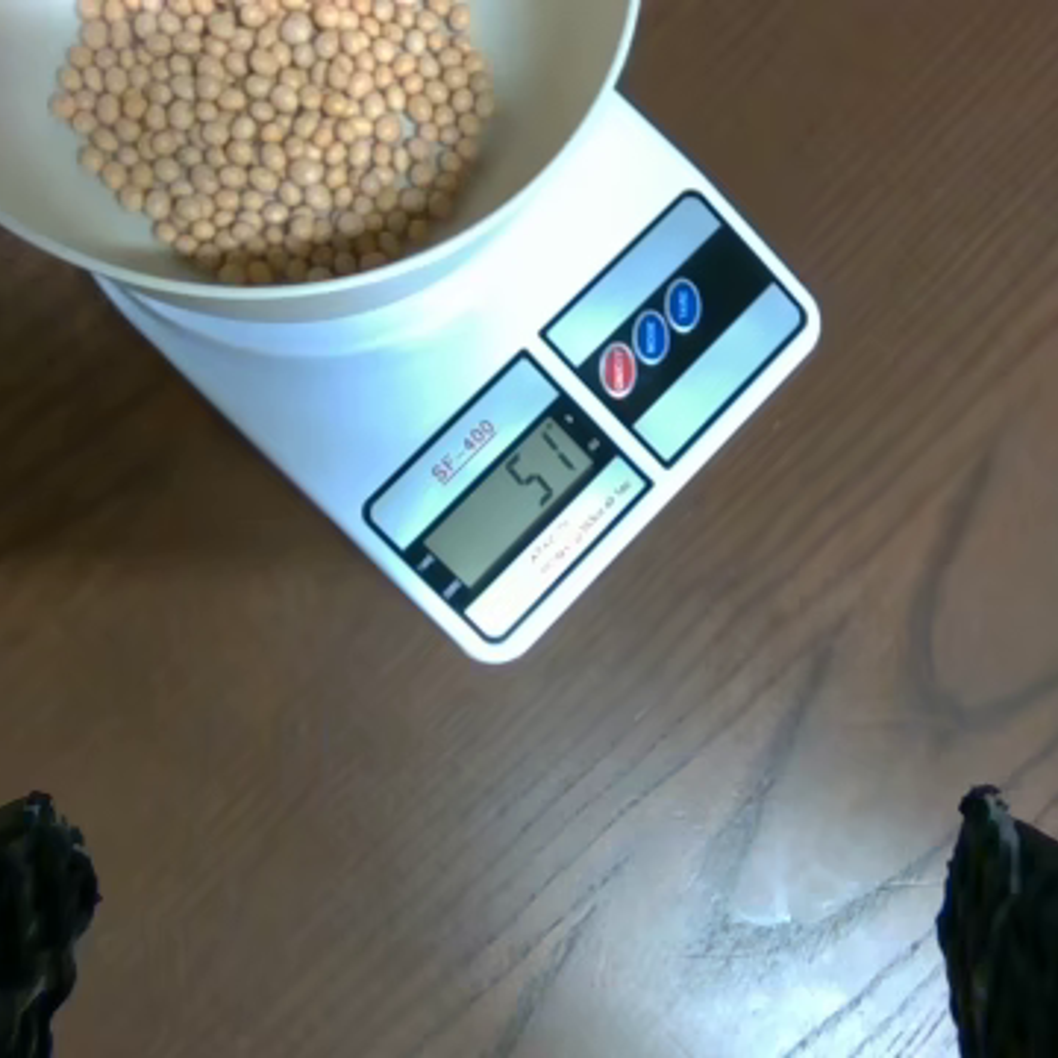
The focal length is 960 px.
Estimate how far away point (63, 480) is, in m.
0.279
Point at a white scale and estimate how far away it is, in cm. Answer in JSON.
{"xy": [495, 415], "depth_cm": 27.4}
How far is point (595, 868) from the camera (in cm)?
28.1
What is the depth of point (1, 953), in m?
0.087
